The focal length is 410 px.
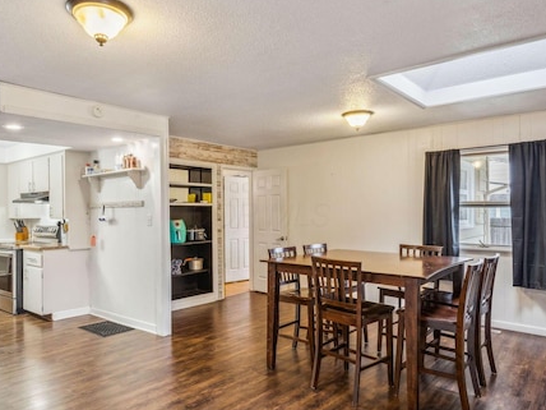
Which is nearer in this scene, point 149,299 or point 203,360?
point 203,360

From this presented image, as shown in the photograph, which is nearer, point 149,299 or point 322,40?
point 322,40

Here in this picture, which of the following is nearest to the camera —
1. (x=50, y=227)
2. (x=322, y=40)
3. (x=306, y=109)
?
(x=322, y=40)

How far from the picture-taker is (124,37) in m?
2.51

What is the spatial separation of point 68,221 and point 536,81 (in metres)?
5.40

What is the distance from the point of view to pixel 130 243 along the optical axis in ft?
15.8

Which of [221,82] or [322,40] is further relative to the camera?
[221,82]

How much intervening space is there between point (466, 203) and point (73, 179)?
16.4ft

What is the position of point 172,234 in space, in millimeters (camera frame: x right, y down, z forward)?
(-1407, 412, 5608)

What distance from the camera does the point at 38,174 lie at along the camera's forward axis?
5.74 m

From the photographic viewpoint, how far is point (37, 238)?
20.0 ft

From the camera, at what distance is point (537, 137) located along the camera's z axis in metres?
4.56

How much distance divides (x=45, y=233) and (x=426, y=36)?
569 centimetres

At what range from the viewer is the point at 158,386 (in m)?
3.09

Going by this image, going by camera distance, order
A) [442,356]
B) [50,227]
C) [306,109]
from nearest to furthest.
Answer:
[442,356], [306,109], [50,227]

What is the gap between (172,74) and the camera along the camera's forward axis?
10.4ft

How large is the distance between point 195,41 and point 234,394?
8.15ft

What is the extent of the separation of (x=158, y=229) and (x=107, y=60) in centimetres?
205

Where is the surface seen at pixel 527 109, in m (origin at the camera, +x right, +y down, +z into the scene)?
(2.66, -1.00, 4.47)

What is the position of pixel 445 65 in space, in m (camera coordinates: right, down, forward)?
(1.59, -1.28, 3.90)

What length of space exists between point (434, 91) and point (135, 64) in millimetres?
2976

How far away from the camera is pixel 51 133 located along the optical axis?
4111 millimetres

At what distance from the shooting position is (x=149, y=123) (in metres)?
4.40
